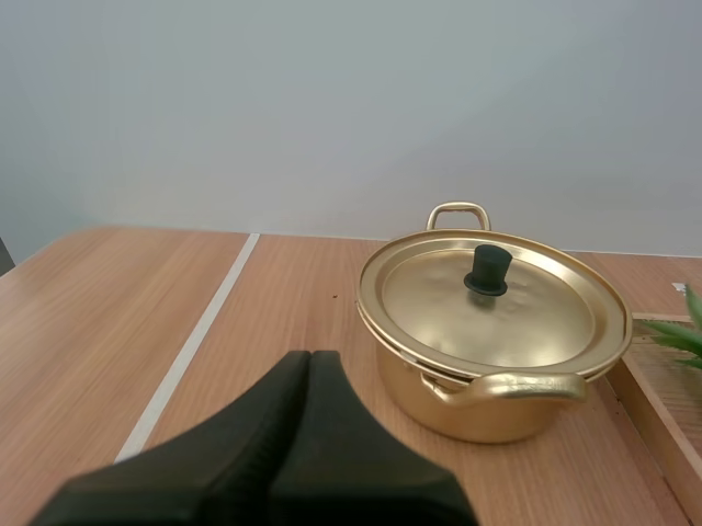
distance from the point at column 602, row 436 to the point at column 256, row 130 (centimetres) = 39.7
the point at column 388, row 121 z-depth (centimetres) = 42.2
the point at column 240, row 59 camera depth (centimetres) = 40.1
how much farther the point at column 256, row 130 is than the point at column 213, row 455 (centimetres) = 37.5
